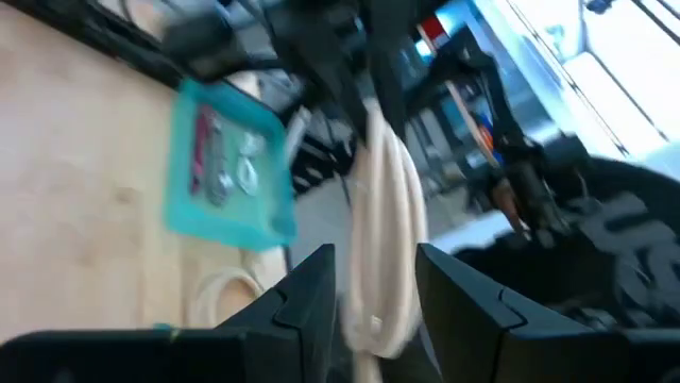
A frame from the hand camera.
Tell me the distance from the viewpoint to point (x=352, y=28).
=> around 0.173 meters
Tell me the distance between the camera and point (x=605, y=80).
=> around 3.833 meters
What's the range from the camera to point (x=592, y=94)?
=> around 3.855 meters
Tell me how far into the scene point (x=260, y=272) sits, measured from the camera.
=> around 0.505 meters
